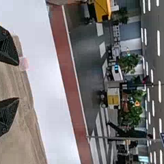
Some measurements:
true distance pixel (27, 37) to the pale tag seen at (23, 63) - 0.09m
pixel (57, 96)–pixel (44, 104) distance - 0.07m
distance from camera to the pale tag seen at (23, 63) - 0.27m
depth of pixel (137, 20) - 13.92m
